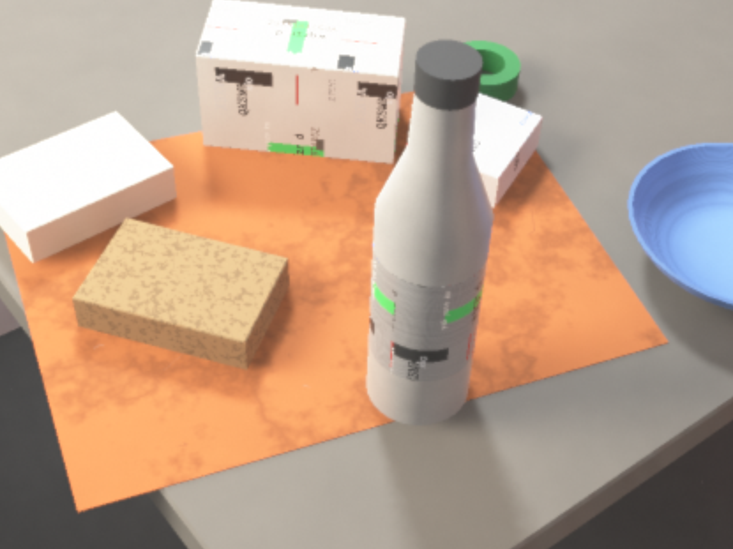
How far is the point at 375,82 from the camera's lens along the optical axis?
2.615ft

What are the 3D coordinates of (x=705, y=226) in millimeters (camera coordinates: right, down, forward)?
(230, -33, 808)

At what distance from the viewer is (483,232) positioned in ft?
1.956

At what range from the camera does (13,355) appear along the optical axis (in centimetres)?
159.5

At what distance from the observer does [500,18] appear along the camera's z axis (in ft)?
3.203

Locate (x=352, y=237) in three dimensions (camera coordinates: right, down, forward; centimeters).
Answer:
(-0.9, -2.4, 79.3)

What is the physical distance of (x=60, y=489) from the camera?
1454 millimetres

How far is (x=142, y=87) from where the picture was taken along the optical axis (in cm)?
89.5

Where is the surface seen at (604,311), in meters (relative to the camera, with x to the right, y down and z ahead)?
(0.151, 0.023, 0.754)

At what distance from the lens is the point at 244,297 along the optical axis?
0.719 m

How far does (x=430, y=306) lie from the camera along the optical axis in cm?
61.6

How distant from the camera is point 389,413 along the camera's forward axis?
68.9 centimetres

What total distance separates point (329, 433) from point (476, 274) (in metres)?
0.137

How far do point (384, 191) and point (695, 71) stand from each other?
43.5 cm

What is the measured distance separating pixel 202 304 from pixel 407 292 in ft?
0.505
